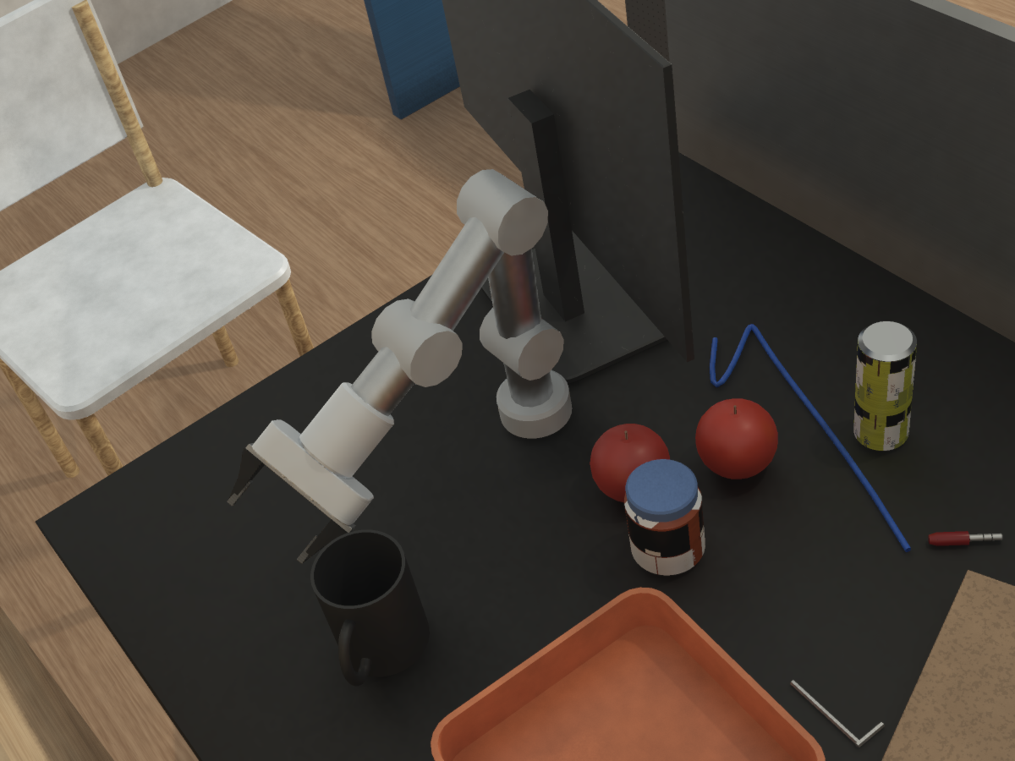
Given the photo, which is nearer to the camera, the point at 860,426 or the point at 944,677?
the point at 944,677

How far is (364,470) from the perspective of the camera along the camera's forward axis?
139.9 cm

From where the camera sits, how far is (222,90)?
11.311 feet

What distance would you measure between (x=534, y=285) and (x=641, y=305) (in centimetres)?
11.1

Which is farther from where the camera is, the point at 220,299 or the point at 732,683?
the point at 220,299

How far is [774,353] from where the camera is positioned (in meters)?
1.43

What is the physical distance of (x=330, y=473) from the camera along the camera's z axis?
1216 mm

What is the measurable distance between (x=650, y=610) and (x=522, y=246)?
350mm

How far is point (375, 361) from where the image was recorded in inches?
48.10

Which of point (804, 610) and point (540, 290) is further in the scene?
point (540, 290)

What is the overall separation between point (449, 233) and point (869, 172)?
1.49m

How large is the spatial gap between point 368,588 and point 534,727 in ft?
0.70

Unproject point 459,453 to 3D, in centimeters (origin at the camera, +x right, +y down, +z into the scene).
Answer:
(-5.0, 7.7, 139.4)

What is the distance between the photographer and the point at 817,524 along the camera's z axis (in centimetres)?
126.0

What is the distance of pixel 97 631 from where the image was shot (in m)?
2.27

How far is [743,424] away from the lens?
4.158 feet

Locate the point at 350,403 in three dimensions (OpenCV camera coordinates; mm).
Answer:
(-143, 21, 1208)
